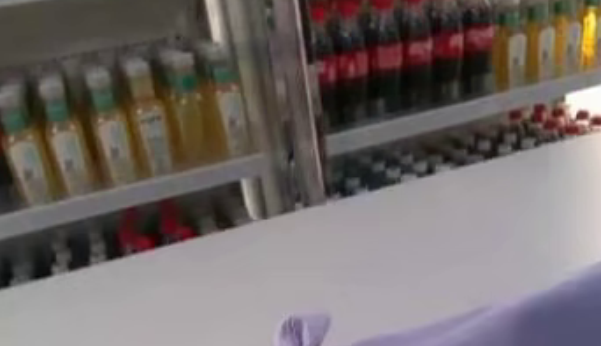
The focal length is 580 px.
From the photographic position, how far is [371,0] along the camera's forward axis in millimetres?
1166

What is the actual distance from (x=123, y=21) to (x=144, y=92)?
0.359 m

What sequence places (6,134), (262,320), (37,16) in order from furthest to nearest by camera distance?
1. (37,16)
2. (6,134)
3. (262,320)

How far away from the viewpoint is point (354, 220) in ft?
1.716

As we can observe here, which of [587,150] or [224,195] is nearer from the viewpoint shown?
[587,150]

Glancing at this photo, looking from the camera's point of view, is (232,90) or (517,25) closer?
(232,90)

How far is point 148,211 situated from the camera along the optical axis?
120.9 centimetres

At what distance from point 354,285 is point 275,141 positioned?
645 millimetres

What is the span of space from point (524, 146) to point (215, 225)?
0.743 meters

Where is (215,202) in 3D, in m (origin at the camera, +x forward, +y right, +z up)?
(1.295, -0.193, -0.068)

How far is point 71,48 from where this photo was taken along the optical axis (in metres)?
1.263

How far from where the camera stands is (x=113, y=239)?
1171 millimetres

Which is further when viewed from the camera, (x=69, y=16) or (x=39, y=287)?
(x=69, y=16)

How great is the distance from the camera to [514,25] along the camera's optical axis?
49.10 inches

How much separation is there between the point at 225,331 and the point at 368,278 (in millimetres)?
111

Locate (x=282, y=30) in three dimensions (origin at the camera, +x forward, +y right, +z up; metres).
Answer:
(0.950, -0.031, 0.224)

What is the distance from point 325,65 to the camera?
1.109 metres

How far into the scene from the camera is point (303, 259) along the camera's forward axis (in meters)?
0.460

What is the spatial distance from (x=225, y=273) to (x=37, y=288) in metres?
0.163

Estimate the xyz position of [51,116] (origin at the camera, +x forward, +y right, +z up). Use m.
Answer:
(0.961, -0.418, 0.094)

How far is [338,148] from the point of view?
1.135 metres

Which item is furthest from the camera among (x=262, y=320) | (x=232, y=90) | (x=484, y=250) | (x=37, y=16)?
(x=37, y=16)

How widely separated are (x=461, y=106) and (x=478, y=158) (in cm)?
19.7
